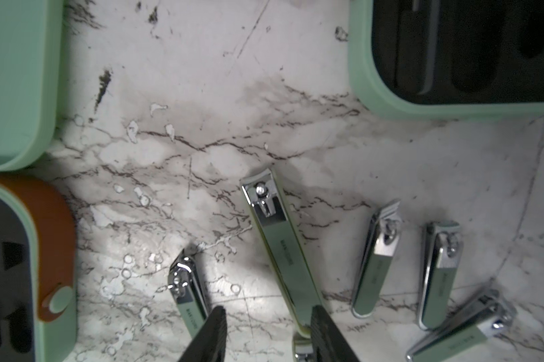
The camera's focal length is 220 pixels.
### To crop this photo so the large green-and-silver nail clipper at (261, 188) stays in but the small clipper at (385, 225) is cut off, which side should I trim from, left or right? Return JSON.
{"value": "right"}

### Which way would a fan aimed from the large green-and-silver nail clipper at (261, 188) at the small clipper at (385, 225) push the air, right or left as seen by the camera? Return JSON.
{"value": "right"}

